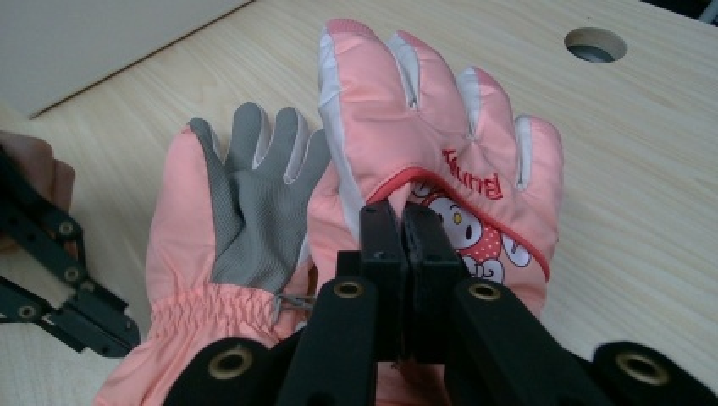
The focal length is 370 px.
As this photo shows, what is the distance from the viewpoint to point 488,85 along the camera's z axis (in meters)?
0.161

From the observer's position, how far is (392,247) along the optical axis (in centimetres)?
8.0

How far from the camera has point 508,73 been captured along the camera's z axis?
0.306m

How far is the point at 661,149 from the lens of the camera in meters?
0.253

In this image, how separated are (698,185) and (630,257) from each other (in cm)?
7.7

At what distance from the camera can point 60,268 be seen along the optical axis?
0.175 m

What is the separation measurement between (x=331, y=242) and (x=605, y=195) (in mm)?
202

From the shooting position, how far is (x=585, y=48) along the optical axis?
33.8 cm

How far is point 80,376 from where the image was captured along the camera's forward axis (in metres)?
0.207

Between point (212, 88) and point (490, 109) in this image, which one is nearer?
point (490, 109)

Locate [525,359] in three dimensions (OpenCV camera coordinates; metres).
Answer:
(0.024, 0.023, 0.053)

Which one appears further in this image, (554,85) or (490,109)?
(554,85)

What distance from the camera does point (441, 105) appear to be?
5.40 inches

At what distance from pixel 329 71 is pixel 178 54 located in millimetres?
291

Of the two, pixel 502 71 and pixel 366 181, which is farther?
pixel 502 71

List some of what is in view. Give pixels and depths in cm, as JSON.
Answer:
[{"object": "grey-palmed glove", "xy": [246, 212], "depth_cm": 21.0}]

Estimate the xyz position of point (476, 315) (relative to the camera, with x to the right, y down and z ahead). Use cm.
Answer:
(2.0, 1.9, 6.3)

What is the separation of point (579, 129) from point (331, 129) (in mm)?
225
